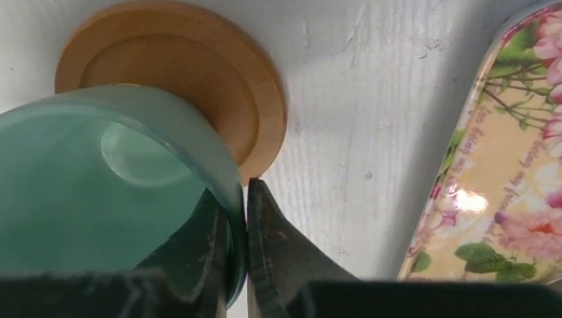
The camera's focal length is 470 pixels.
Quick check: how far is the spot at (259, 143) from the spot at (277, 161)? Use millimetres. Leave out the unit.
15

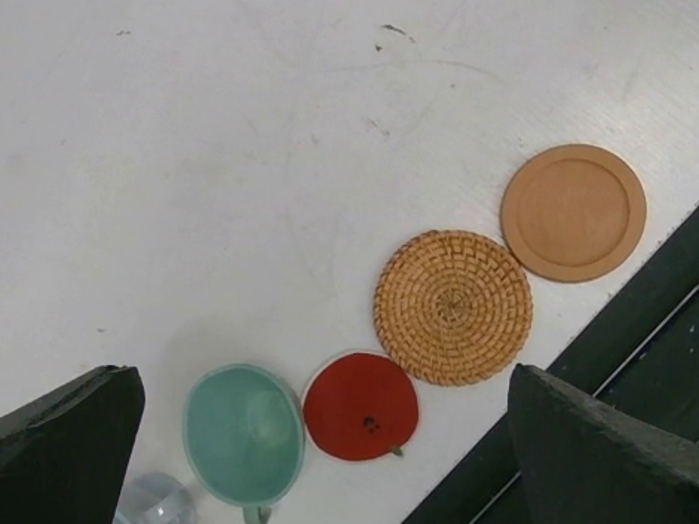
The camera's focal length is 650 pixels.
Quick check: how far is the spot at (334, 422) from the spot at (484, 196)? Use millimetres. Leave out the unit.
193

